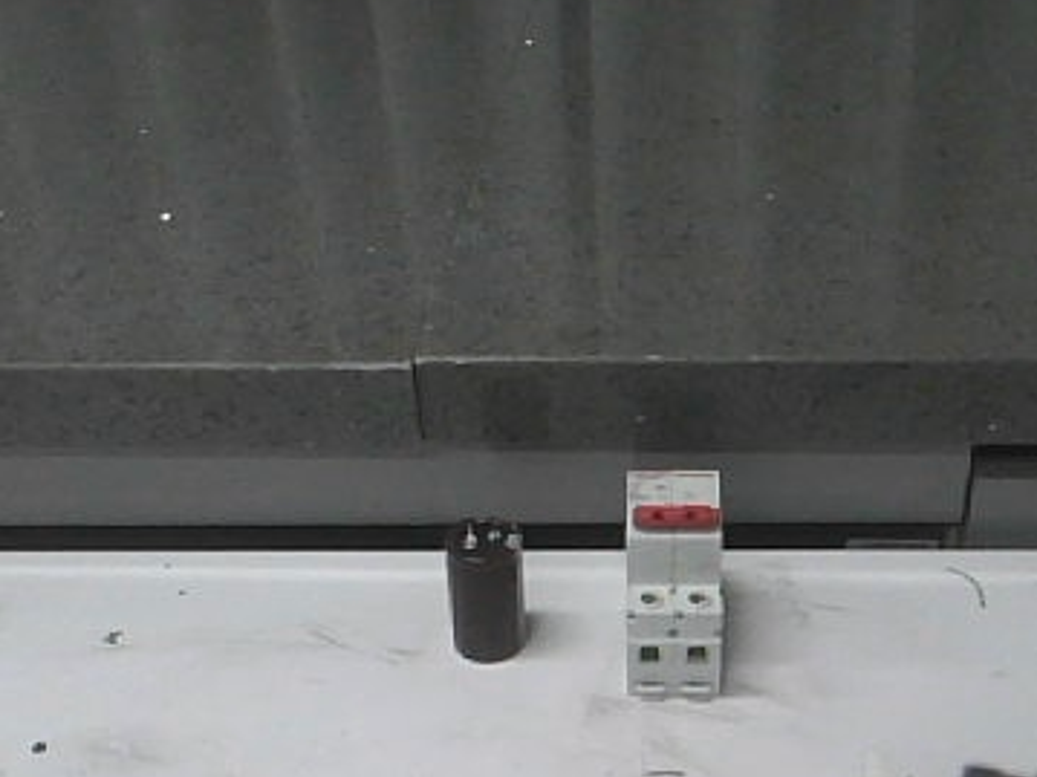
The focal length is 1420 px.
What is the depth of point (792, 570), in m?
0.601
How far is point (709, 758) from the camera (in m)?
0.512
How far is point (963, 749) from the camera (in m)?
0.510
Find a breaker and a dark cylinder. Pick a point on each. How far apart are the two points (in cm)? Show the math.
Breaker: at (674, 509), depth ≈ 51.6 cm
Dark cylinder: at (480, 547), depth ≈ 54.1 cm
Gap across the image ≈ 7.3 cm
Depth gap = 54.1 - 51.6 = 2.5 cm
Distance = sqrt(gap across the image^2 + depth gap^2) = sqrt(7.3^2 + 2.5^2) = 7.7 cm
